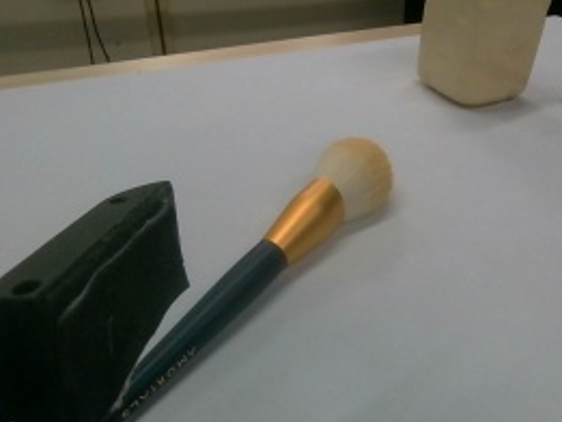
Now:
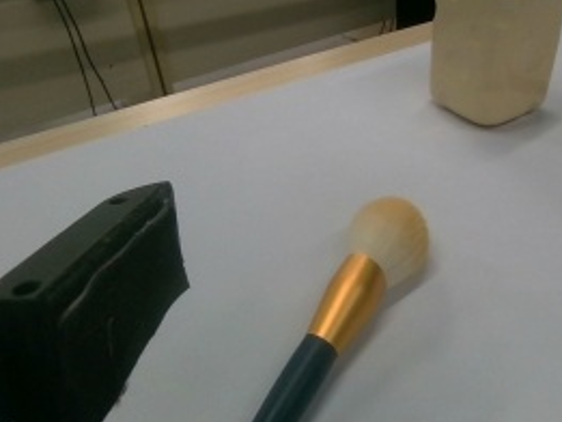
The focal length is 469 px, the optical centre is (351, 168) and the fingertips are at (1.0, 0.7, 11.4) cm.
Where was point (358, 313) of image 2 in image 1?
[313, 230]
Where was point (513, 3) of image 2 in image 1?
out of view
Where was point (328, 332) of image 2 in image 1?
[282, 240]
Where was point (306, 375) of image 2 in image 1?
[255, 272]
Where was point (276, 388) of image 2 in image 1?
[225, 279]
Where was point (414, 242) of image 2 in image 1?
[376, 178]
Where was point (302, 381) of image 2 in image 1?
[250, 276]
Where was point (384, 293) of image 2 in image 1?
[342, 222]
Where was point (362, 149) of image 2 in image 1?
[345, 111]
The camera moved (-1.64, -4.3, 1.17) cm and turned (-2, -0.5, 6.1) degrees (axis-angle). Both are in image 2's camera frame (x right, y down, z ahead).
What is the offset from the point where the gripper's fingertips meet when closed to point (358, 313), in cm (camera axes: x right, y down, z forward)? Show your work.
In image 1: (313, 230)
Lens distortion: small
With the camera's turn undone = (313, 230) rotated by (2, 0.5, -6.1) degrees = (323, 217)
Parallax in y = 217 - 313 = -96 px
Pixels from centre = 217 - 168 = 49 px
Depth = (focal length · move down - pixels from centre · move ahead) / parallax = (469 · (-4.3) - 49 · 1.17) / (-96) = (-2016.7 - 57.33) / (-96) = -2074.03 / (-96) = 21.6 cm
Right of the camera = (x - centre x) · depth / focal length = (358 - 351) · 21.6 / 469 = 0.3 cm
Down from the camera = (y - centre y) · depth / focal length = (313 - 168) · 21.6 / 469 = 6.7 cm
Offset = (right, down, depth) - fingertips = (0.3, 6.7, 21.6) - (1.0, 0.7, 11.4) = (-0.7, 6.0, 10.2) cm
Would closing now pinch that exact spot? no
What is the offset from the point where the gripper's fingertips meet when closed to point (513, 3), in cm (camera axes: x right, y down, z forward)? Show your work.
In image 1: out of view, so can't triangulate
Depth ≈ 32.1 cm
Right of the camera = (x - centre x) · depth / focal length = (513 - 351) · 32.1 / 469 = 11.1 cm
Down from the camera = (y - centre y) · depth / focal length = (3 - 168) · 32.1 / 469 = -11.3 cm
Offset = (right, down, depth) - fingertips = (11.1, -11.3, 32.1) - (1.0, 0.7, 11.4) = (10.1, -12.0, 20.7) cm
Would closing now pinch that exact spot? no
